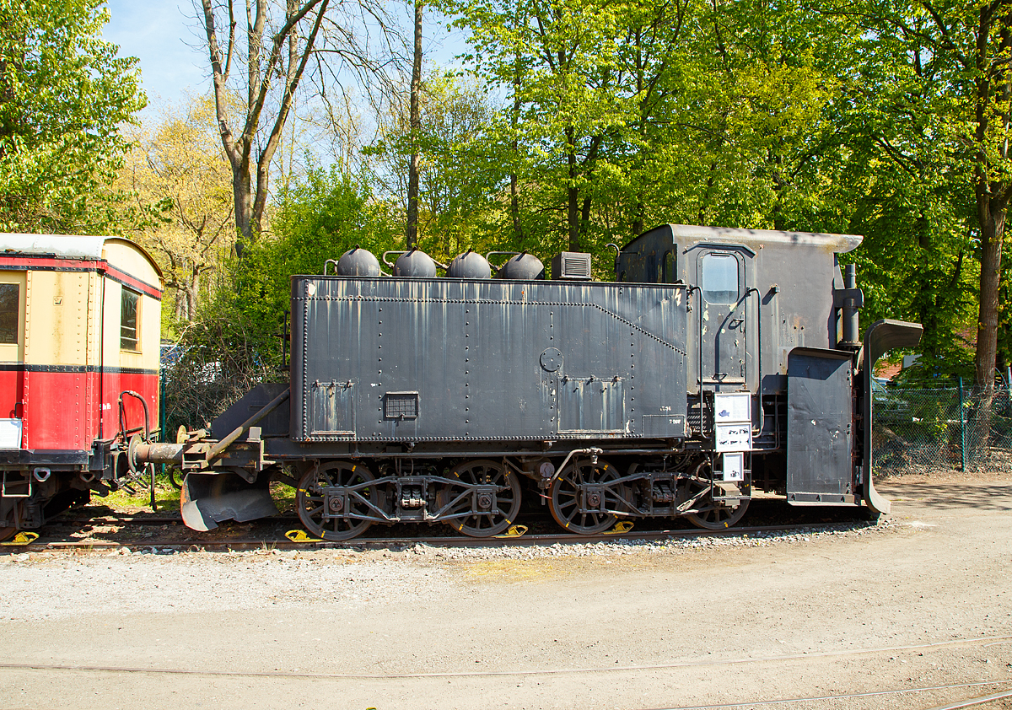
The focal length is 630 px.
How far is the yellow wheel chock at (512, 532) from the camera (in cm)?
754.3
